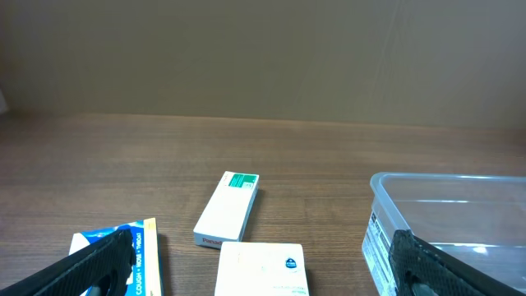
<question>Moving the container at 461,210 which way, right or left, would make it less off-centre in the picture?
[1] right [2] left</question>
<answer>2</answer>
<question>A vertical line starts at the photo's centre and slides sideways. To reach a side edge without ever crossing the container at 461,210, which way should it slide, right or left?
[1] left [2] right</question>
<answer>1</answer>
